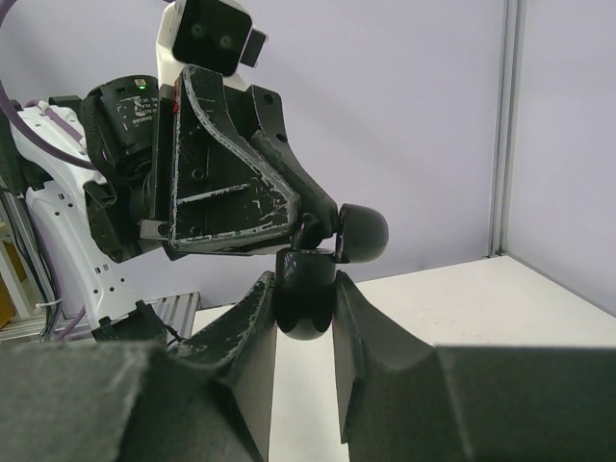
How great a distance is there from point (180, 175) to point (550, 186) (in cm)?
76.2

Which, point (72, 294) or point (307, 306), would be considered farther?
point (72, 294)

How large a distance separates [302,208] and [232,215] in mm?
38

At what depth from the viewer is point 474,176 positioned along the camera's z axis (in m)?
0.85

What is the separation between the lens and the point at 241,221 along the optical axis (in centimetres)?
16.7

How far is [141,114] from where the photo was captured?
26.4 centimetres

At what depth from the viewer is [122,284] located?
19.26 inches

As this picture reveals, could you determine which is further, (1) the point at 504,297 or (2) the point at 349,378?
(1) the point at 504,297

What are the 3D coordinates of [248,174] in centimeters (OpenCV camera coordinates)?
(-2.7, -2.6, 16.6)

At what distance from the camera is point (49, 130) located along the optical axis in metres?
0.39

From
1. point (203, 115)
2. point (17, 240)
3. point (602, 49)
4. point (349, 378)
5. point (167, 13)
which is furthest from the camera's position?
point (17, 240)

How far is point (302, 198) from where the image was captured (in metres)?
0.16

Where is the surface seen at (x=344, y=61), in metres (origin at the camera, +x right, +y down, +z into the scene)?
(0.067, -0.335, 0.725)

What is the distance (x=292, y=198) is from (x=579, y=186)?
71.6 centimetres

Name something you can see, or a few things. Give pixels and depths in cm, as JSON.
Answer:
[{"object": "small dark bud", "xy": [306, 296], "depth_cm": 12.1}]

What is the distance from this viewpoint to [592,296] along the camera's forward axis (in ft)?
2.19

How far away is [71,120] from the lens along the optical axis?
1.364 ft

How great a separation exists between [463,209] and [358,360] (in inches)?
34.87
